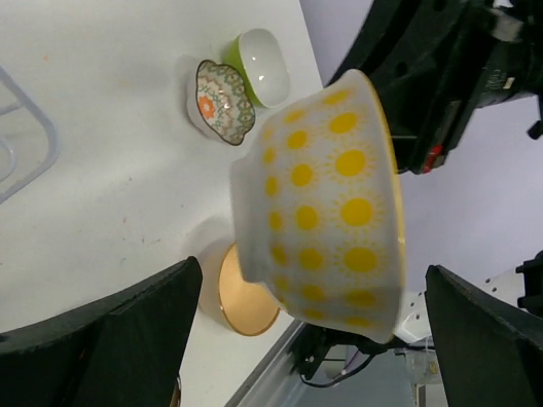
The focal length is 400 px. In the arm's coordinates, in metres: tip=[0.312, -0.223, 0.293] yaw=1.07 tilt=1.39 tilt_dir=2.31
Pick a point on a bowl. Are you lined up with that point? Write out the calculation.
Bowl: pixel (316, 197)
Where the gripper would land, going straight down: (265, 276)
Offset right in the picture ≈ -0.022 m, after correcting for the viewing angle (in raw pixels, the point is right of the landing spot)
Offset up in the picture ≈ 0.019 m
Picture right, in the arm's axes = (cos(yaw), sin(yaw)) = (cos(1.07), sin(1.07)) = (0.480, 0.877)
Picture up, in the arm's axes = (-sin(yaw), cos(yaw)) = (-0.877, 0.480)
Move = offset right · picture right + offset up · picture up = -0.022 · (0.480, 0.877) + 0.019 · (-0.877, 0.480) = (-0.027, -0.010) m
New position = tip + move = (0.312, -0.223) + (-0.027, -0.010) = (0.285, -0.233) m
Distance to move = √((-0.027)² + (-0.010)²) = 0.029 m
Lined up (within 0.02 m)? 0.029 ≥ 0.02, so no
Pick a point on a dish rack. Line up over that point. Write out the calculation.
Dish rack: pixel (24, 102)
Where the gripper would land, going straight down: (265, 276)
Offset right in the picture ≈ -0.012 m
Offset up in the picture ≈ 0.159 m
Picture right, in the arm's axes = (cos(yaw), sin(yaw)) = (cos(1.07), sin(1.07)) = (0.480, 0.877)
Picture up, in the arm's axes = (-sin(yaw), cos(yaw)) = (-0.877, 0.480)
Move = offset right · picture right + offset up · picture up = -0.012 · (0.480, 0.877) + 0.159 · (-0.877, 0.480) = (-0.145, 0.066) m
New position = tip + move = (0.312, -0.223) + (-0.145, 0.066) = (0.167, -0.157) m
Distance to move = √((-0.145)² + 0.066²) = 0.159 m
Lined up to begin with (within 0.02 m)? 0.159 ≥ 0.02, so no
